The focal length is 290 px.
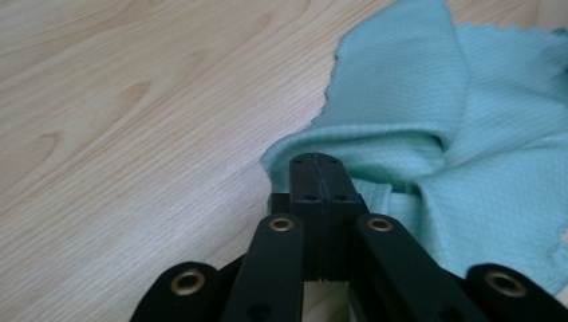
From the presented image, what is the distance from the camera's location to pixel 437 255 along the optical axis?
0.088 meters

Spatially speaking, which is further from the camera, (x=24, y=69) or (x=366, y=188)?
(x=24, y=69)

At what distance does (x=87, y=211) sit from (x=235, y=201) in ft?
0.211

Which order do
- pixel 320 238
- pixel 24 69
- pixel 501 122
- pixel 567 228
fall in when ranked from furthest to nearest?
1. pixel 24 69
2. pixel 501 122
3. pixel 567 228
4. pixel 320 238

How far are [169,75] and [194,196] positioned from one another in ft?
0.235

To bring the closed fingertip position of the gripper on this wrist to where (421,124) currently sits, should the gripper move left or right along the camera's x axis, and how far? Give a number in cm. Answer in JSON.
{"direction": "right", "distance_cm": 4.2}

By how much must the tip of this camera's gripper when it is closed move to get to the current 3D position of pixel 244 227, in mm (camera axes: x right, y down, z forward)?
(-27, 22, 12)

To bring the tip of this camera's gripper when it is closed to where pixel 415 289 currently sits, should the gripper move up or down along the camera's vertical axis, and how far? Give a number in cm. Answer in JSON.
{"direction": "down", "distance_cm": 1.6}

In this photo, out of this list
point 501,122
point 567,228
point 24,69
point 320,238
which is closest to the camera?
point 320,238

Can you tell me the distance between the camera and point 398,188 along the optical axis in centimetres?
10.8

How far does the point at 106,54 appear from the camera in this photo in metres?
0.163

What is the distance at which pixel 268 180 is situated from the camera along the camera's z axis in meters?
0.130

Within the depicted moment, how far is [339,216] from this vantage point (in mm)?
80

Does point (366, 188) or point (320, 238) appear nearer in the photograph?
point (320, 238)

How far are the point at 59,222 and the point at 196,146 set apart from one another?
6.6 centimetres

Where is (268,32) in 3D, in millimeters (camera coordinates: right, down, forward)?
(-8, -76, 172)

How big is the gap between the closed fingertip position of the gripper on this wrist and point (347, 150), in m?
0.020

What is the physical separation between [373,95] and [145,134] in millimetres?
111

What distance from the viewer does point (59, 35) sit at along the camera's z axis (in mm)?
168

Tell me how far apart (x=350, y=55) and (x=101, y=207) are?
148mm

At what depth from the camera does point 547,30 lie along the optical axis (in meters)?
0.176

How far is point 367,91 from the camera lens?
13.9 centimetres

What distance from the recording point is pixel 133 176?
13.3 centimetres

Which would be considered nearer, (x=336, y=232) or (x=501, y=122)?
(x=336, y=232)

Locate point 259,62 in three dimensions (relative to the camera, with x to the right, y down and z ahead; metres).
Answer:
(-0.013, -0.055, 0.162)

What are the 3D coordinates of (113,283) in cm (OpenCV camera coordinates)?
(-6.7, 4.9, 11.4)

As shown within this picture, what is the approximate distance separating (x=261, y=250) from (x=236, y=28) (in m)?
0.149
